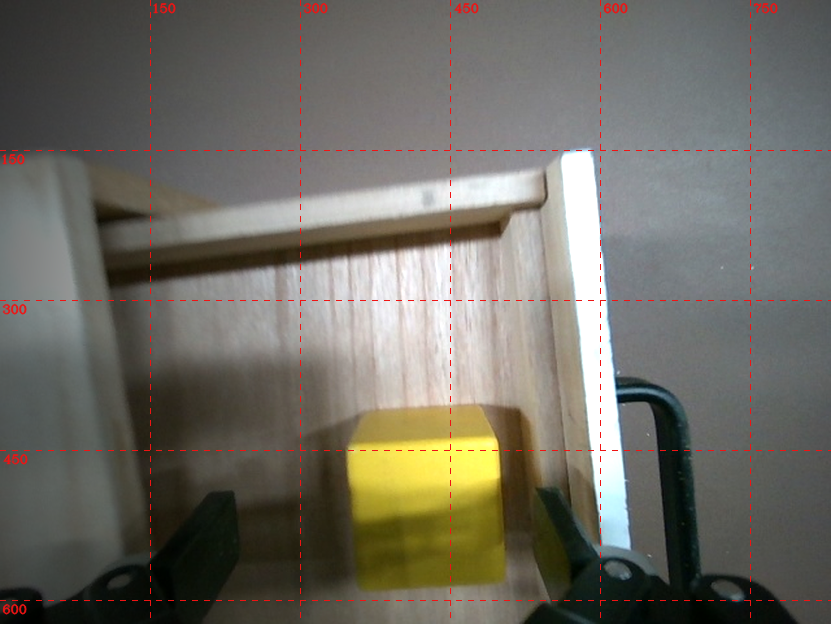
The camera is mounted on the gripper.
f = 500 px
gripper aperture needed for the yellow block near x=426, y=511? 47 mm
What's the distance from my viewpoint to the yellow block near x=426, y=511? 153 mm
